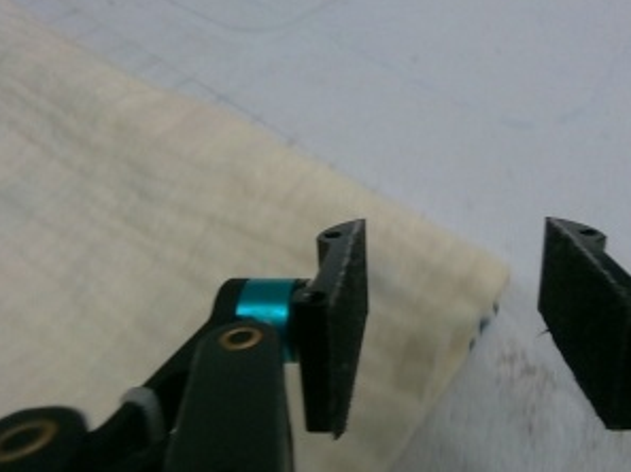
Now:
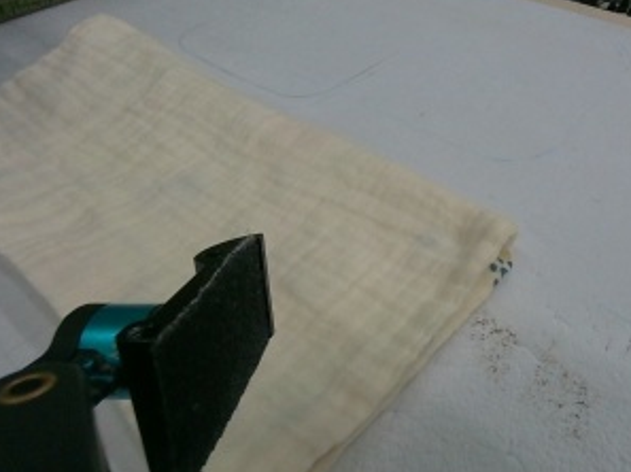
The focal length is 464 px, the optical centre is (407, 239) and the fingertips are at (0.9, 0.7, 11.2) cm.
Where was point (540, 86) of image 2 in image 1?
[559, 24]
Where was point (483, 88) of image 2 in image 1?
[489, 25]
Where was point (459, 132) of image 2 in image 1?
[464, 85]
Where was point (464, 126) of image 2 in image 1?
[469, 77]
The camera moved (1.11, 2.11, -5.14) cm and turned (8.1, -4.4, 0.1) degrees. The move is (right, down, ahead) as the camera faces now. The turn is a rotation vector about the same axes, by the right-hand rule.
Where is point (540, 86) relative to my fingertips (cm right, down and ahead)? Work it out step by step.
Match in image 1: (559, 24)
Lens distortion: small
With the camera's turn undone = (559, 24) rotated by (-8.1, 4.4, -0.1) degrees = (590, 94)
Disparity in x = 590 − 540 = 50 px
Pixels from centre = 590 − 407 = 183 px
Depth = (focal length × move right − pixels from centre × move ahead) / disparity = (464 × 1.11 − 183 × (-5.14)) / 50 = (515.04 − (-940.62)) / 50 = 1455.66 / 50 = 29.1 cm
Right of the camera = (x − centre x) × depth / focal length = (540 − 407) × 29.1 / 464 = 8.3 cm
Down from the camera = (y − centre y) × depth / focal length = (86 − 239) × 29.1 / 464 = -9.6 cm
Offset = (right, down, depth) − fingertips = (8.3, -9.6, 29.1) − (0.9, 0.7, 11.2) = (7.4, -10.3, 17.9) cm
Between the fingers? no
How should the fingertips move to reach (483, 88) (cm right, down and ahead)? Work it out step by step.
Match in image 1: (489, 25)
Lens distortion: small
With the camera's turn undone = (489, 25) rotated by (-8.1, 4.4, -0.1) degrees = (521, 97)
Disparity in x = 521 − 483 = 38 px
Pixels from centre = 521 − 407 = 114 px
Depth = (focal length × move right − pixels from centre × move ahead) / disparity = (464 × 1.11 − 114 × (-5.14)) / 38 = (515.04 − (-585.96)) / 38 = 1101 / 38 = 29.0 cm
Right of the camera = (x − centre x) × depth / focal length = (483 − 407) × 29.0 / 464 = 4.8 cm
Down from the camera = (y − centre y) × depth / focal length = (88 − 239) × 29.0 / 464 = -9.4 cm
Offset = (right, down, depth) − fingertips = (4.8, -9.4, 29.0) − (0.9, 0.7, 11.2) = (3.9, -10.1, 17.8) cm
Between the fingers? no
